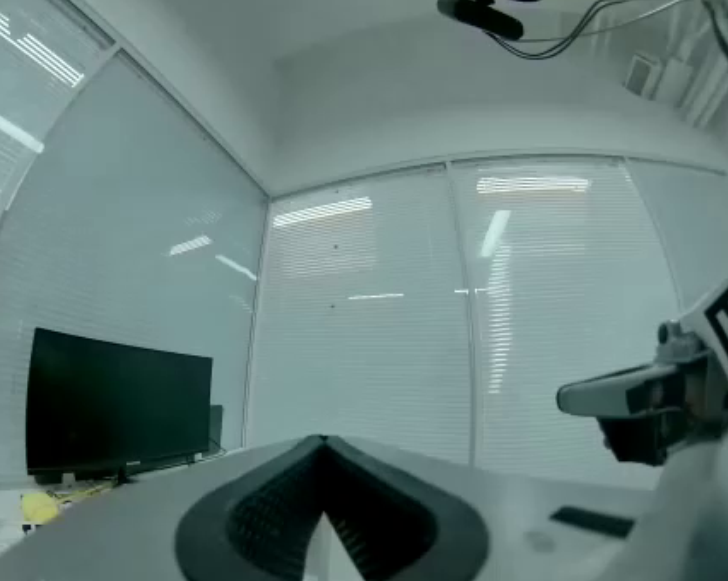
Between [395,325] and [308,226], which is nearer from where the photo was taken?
[395,325]

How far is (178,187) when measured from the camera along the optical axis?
967 mm

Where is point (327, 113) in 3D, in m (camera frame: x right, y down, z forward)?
(-0.250, -1.455, 1.900)

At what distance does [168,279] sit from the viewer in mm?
893

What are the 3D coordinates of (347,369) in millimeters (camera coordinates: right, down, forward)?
(-73, 390, 1229)

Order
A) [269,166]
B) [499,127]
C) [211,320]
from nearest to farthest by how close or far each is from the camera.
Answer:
[211,320] → [499,127] → [269,166]

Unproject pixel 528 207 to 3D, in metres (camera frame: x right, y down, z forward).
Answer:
(0.889, -0.446, 1.295)

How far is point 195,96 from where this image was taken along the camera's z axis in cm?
105.8

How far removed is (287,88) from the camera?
219.4 centimetres

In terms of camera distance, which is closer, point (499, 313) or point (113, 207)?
point (113, 207)

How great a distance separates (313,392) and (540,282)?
4.051 feet

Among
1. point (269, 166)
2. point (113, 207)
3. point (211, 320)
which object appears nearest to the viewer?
point (113, 207)

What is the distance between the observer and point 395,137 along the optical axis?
1.652 metres

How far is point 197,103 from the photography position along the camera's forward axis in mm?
1072

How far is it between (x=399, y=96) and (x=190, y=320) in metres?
2.107

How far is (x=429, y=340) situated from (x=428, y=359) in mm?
88

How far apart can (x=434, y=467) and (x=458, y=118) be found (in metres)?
2.050

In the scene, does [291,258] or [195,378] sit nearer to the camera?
[195,378]

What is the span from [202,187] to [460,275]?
1.370 m

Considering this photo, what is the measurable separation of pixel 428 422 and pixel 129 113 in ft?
6.161

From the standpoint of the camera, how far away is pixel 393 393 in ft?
3.775

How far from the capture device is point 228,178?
1.319 metres

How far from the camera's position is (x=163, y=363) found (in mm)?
664
